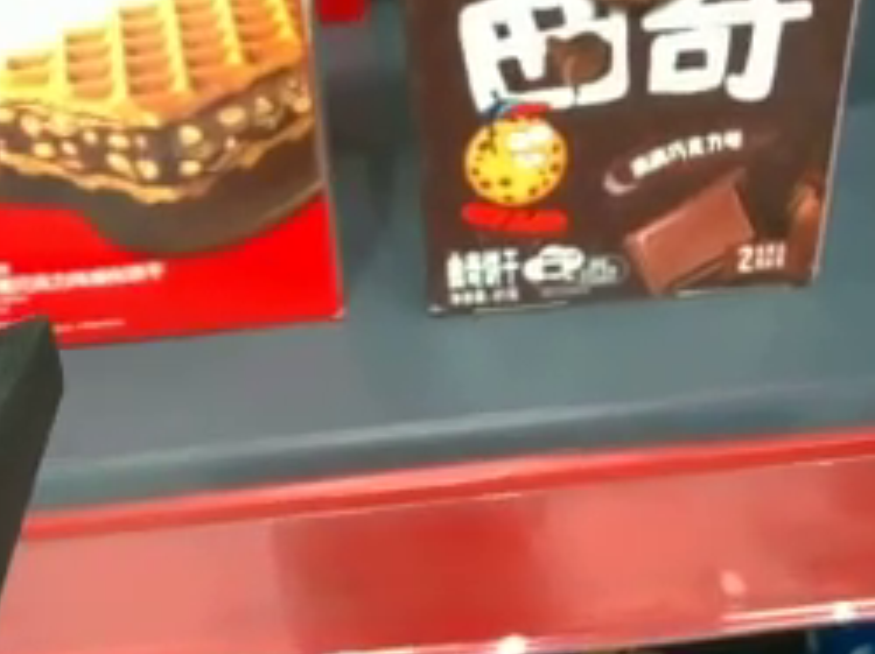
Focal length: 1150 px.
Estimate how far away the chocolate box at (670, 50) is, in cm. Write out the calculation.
Physical size ≈ 8.7 cm
Opposite edges: (407, 50), (845, 50)
Apparent size = 845 - 407 = 438 px
Depth = focal length · physical size / apparent size = 1150 · 8.7 / 438 = 22.8 cm
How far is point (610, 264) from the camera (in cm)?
26.0
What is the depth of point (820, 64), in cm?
23.0
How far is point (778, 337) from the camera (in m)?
0.255
